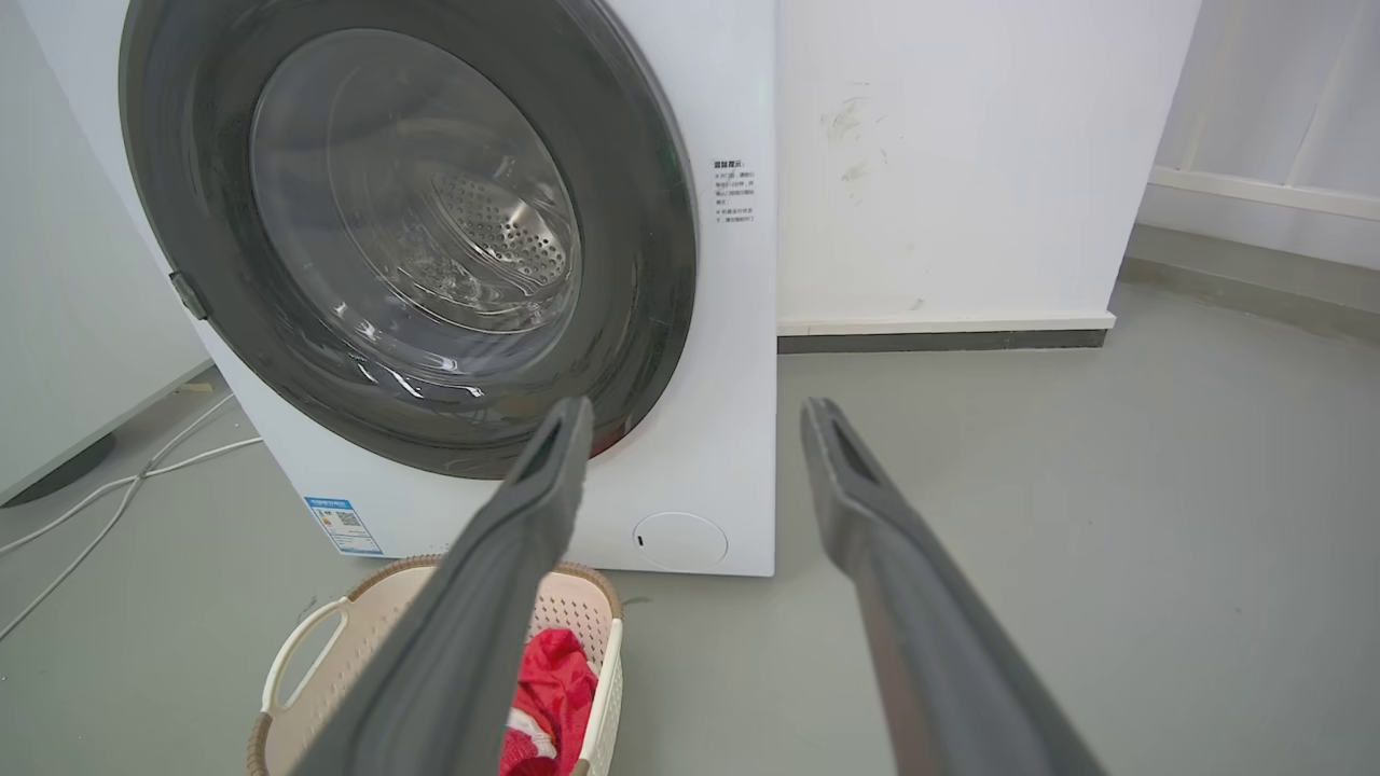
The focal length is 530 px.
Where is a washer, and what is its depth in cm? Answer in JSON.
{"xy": [447, 186], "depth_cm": 49.0}
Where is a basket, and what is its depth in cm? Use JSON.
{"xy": [577, 601], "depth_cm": 57.7}
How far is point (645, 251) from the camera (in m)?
0.39
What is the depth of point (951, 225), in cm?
97.7
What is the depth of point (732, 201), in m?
0.41
